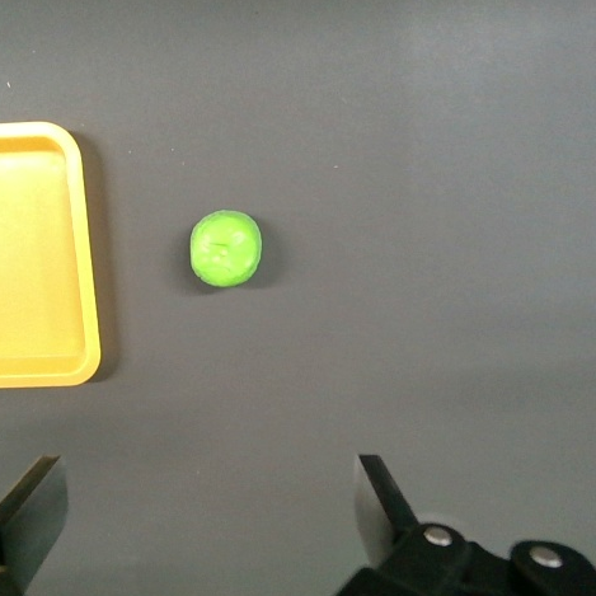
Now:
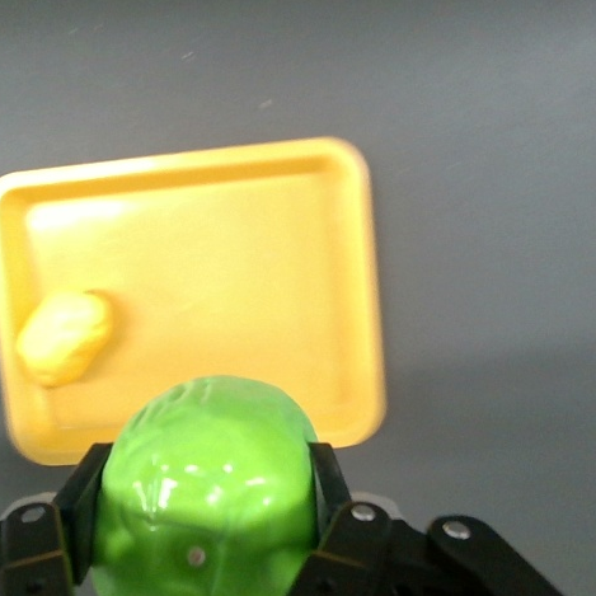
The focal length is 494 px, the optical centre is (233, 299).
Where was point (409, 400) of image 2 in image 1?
[132, 352]
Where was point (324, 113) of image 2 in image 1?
[55, 99]
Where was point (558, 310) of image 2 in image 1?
[254, 282]
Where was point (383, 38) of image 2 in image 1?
[105, 34]
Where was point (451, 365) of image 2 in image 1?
[166, 324]
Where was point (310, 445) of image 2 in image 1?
on the gripper
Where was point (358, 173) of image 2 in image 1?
[71, 157]
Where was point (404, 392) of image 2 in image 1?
[127, 344]
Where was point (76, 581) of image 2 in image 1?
on the gripper
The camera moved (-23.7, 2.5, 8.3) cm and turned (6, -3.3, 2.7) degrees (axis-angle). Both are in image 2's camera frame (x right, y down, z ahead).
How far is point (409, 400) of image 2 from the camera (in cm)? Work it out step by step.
Match in image 1: (132, 352)
Lens distortion: small
Corrected for the turn = (132, 352) rotated by (-6, 3.3, -2.7) degrees = (164, 408)
Shift in x = 164 - 409 = -245 px
Pixels from centre = 164 - 233 = -69 px
Depth = (focal length · move right - pixels from centre · move ahead) / shift = (494 · (-23.7) - (-69) · 8.3) / (-245) = (-11707.8 - (-572.7)) / (-245) = -11135.1 / (-245) = 45.4 cm
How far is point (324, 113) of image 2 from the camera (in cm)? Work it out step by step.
Match in image 1: (55, 99)
Lens distortion: small
Corrected for the turn = (55, 99) rotated by (-6, 3.3, -2.7) degrees = (85, 167)
Shift in x = 85 - 324 = -239 px
Pixels from centre = 85 - 233 = -148 px
Depth = (focal length · move right - pixels from centre · move ahead) / shift = (494 · (-23.7) - (-148) · 8.3) / (-239) = (-11707.8 - (-1228.4)) / (-239) = -10479.4 / (-239) = 43.8 cm
